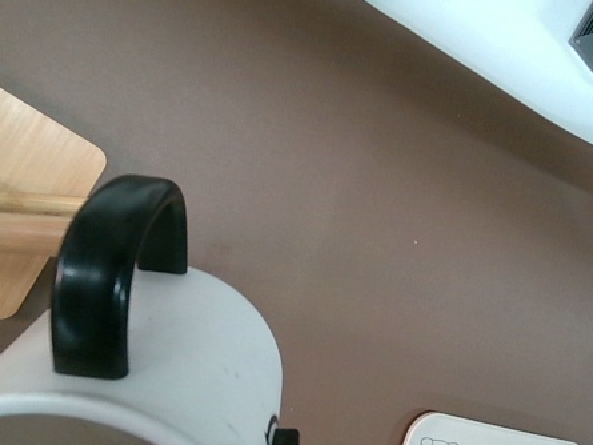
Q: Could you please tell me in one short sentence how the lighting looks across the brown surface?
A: The lighting is soft and rather dim, with a darker shadow near the white object at the upper right.
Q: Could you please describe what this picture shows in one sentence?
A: A white, rounded object with a curved black handle sits at the lower left over a plain brown surface, with part of a light wooden item at the left edge and white objects partly visible at the upper right and lower right.
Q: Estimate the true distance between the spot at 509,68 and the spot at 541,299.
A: 11.0 in.
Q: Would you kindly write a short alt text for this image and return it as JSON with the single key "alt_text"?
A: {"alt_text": "White rounded object with a black handle on a brown surface, beside a wooden item and partly visible white objects"}
